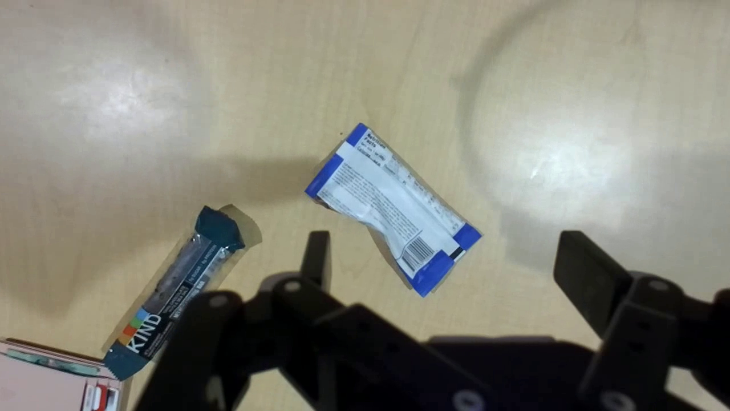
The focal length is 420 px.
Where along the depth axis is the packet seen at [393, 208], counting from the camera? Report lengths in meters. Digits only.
0.334
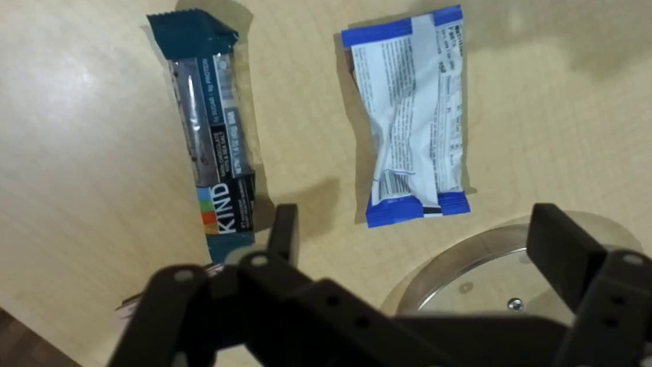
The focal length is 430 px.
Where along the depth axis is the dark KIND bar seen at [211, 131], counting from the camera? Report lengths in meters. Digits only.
0.254
